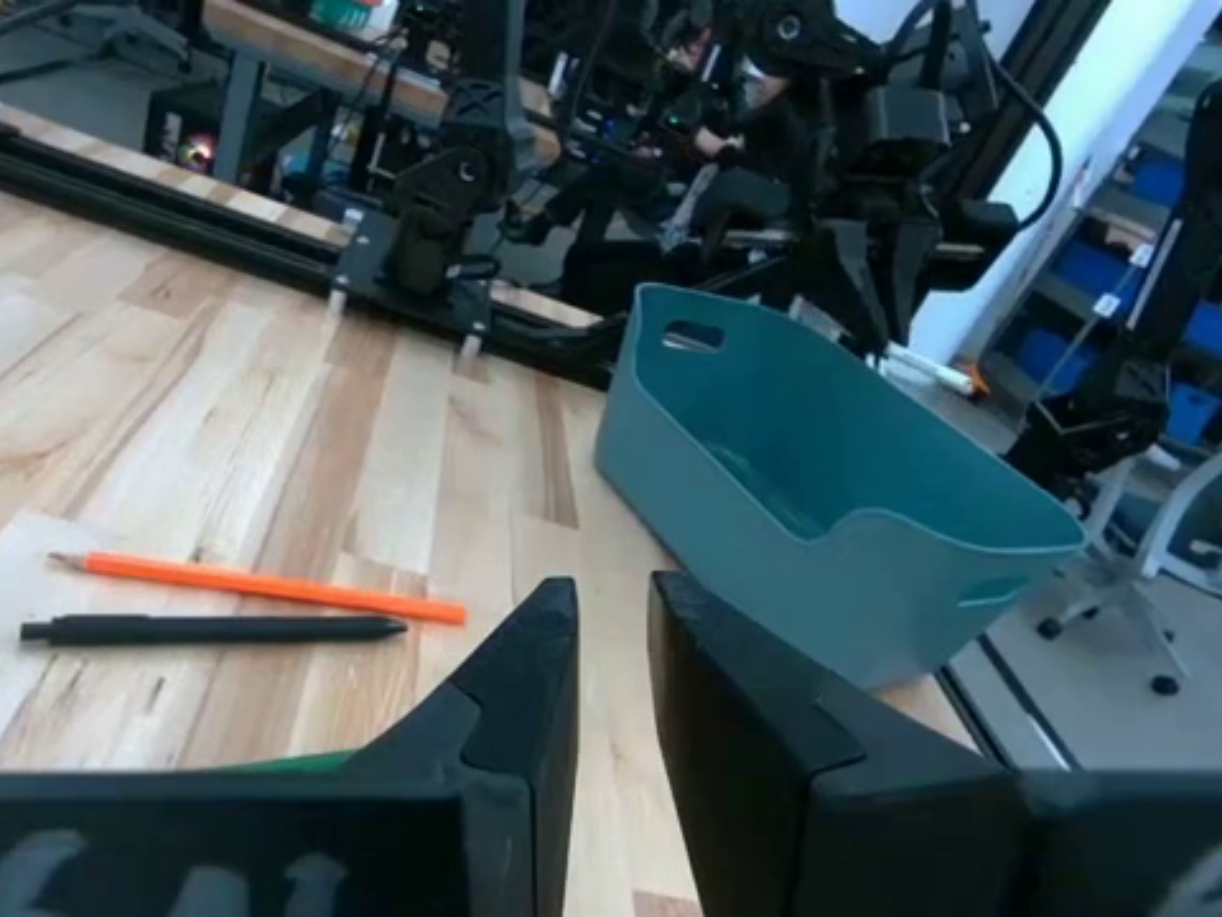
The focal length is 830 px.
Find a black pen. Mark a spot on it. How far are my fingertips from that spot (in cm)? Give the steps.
Where the fingertips would meet: at (609, 610), depth: about 11.0 cm
Black pen: at (75, 627), depth: about 29.8 cm
Ahead = object depth - fingertip depth = 29.8 - 11.0 = 18.8 cm
Right of the fingertips: about -17.7 cm
Down from the fingertips: about 4.0 cm
Total distance = sqrt(ahead^2 + right^2 + down^2) = sqrt(18.8^2 + (-17.7)^2 + 4.0^2) = 26.1 cm
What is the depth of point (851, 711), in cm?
6.7
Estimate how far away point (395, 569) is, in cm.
40.4
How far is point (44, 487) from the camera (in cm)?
35.9
